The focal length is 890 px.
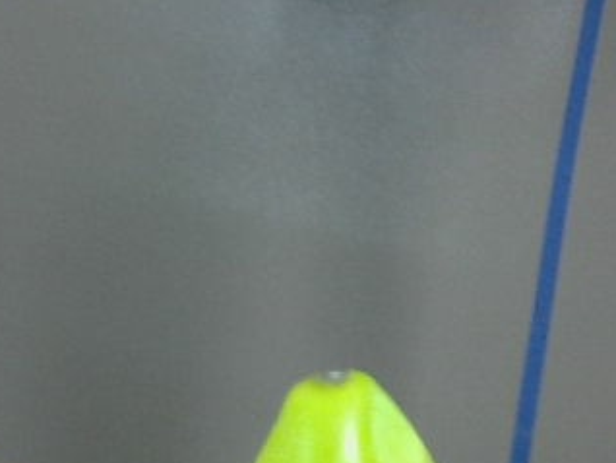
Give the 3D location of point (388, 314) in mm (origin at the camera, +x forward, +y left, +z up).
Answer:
(461, -41, -43)

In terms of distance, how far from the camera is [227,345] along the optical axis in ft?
1.482

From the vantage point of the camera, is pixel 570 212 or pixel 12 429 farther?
pixel 570 212

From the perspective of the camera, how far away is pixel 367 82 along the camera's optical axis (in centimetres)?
48.5

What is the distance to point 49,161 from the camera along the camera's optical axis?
464 millimetres

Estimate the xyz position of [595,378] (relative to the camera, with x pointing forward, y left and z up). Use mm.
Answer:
(462, -149, -76)

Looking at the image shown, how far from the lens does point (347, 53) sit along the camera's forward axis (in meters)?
0.487

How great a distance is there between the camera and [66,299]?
451mm

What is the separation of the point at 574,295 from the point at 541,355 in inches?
1.44

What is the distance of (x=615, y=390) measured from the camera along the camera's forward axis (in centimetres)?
46.2

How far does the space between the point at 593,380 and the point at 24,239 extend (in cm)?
30.2

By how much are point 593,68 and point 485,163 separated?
0.081 metres

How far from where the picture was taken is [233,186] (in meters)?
0.468

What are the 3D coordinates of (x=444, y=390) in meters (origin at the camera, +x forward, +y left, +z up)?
(0.455, -0.070, -0.081)

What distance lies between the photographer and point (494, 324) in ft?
1.522

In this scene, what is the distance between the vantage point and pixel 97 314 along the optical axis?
1.477 ft

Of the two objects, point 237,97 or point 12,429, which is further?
point 237,97

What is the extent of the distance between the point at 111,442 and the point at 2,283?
98 millimetres

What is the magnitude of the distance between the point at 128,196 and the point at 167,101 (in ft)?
0.180

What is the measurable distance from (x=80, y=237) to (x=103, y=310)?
0.040 meters
